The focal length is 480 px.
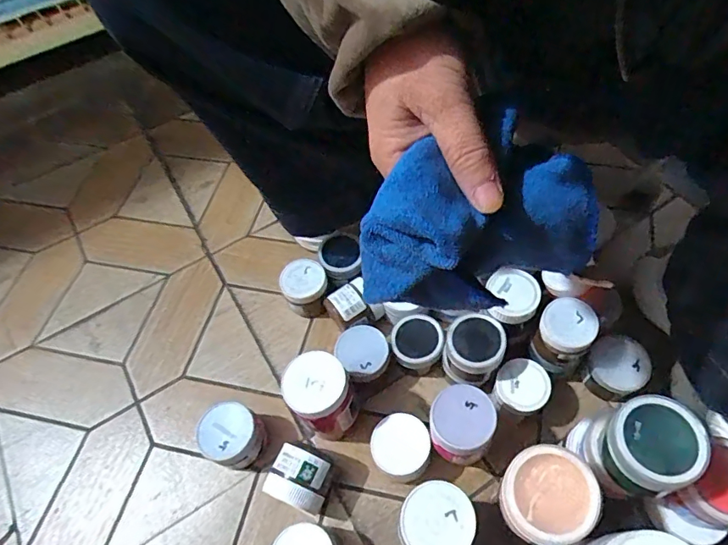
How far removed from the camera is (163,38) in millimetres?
363

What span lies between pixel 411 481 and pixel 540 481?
219 millimetres

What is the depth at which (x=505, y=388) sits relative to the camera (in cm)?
49.3

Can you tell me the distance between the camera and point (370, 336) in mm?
538

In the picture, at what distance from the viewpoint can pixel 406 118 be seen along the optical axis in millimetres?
236

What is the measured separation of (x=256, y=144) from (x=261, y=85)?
0.054 meters

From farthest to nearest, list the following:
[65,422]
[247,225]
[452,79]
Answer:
1. [247,225]
2. [65,422]
3. [452,79]

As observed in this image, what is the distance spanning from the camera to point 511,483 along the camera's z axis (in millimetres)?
317

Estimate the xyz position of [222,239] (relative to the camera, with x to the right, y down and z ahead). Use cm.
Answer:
(-19.5, -4.7, 69.8)

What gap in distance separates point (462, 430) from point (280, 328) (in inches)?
11.00

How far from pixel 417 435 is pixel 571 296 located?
0.696 feet

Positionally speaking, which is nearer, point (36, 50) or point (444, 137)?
point (444, 137)

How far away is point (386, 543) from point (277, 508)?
118mm

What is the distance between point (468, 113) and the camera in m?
0.224

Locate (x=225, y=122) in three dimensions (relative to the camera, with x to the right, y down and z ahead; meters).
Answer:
(-0.120, -0.131, 0.436)

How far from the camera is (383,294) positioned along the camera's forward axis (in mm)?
232

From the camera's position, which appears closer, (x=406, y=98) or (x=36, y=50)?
(x=406, y=98)

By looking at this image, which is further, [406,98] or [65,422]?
[65,422]

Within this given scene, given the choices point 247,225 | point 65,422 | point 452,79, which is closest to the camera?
point 452,79

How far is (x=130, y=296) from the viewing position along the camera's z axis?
2.191ft

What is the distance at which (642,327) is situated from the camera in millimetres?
538

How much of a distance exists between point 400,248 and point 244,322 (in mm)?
443

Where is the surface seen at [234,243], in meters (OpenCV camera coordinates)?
(-0.177, -0.041, 0.690)
